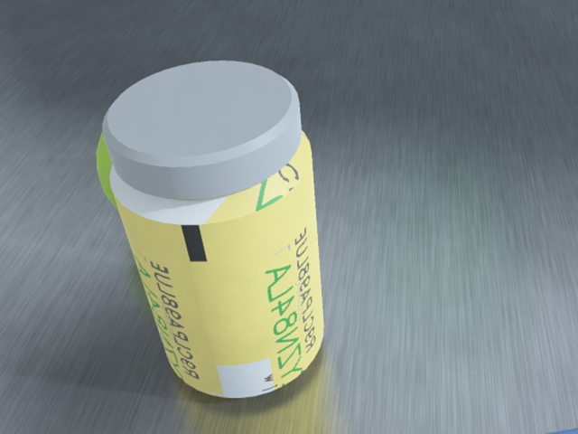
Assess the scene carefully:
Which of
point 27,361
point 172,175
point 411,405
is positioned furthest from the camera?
point 27,361

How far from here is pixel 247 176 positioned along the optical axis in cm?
17.3

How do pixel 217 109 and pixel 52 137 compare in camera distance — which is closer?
pixel 217 109

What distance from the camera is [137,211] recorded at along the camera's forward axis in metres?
0.18

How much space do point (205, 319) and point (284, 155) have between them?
61mm

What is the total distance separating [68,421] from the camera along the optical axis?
23.5 cm

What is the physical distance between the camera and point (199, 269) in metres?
0.19

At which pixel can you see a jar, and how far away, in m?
(221, 221), 0.176 m

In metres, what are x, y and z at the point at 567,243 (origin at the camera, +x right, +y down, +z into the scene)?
(0.126, 0.012, 0.285)

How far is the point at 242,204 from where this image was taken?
178 millimetres

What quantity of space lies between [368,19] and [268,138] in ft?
1.14

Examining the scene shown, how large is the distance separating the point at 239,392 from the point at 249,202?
0.276 feet

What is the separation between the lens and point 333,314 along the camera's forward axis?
26.4 centimetres

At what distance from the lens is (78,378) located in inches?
9.84

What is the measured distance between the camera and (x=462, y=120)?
0.37 metres

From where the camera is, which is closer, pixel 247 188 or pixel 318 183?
pixel 247 188

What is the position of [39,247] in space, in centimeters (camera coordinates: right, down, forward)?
(-12.4, 1.5, 31.3)

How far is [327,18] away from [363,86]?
11.3cm
